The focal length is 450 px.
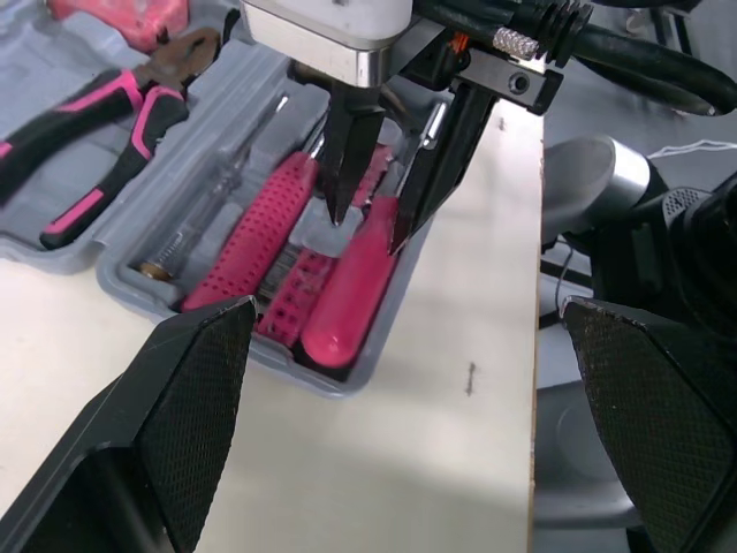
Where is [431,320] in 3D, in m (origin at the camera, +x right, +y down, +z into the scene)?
(0.028, 0.024, 0.219)

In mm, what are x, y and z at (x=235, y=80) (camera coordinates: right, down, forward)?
(-73, -101, 241)

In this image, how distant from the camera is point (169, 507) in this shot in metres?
0.062

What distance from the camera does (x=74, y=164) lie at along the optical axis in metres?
0.204

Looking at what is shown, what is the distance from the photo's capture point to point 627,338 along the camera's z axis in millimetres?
79

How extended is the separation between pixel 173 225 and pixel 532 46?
6.15 inches

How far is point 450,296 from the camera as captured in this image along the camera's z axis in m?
0.228

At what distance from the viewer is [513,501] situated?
0.618 feet

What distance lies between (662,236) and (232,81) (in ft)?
0.938

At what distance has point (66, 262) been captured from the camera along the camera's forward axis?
0.180 meters

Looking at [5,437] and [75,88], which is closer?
[5,437]

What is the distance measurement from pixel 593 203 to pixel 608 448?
33.1 centimetres

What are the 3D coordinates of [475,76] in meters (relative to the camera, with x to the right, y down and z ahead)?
(0.030, -0.058, 0.135)

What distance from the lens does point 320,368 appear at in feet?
0.596

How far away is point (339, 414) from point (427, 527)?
0.055m

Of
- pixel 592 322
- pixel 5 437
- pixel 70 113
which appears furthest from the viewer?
pixel 70 113

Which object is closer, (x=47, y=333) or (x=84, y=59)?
(x=47, y=333)

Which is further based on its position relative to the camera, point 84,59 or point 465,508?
point 84,59

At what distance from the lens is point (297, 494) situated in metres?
0.170

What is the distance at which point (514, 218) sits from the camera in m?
0.266

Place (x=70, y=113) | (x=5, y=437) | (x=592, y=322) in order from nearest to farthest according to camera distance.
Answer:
(x=592, y=322), (x=5, y=437), (x=70, y=113)

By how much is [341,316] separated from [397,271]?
0.040m

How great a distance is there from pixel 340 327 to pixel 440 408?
6.0 cm
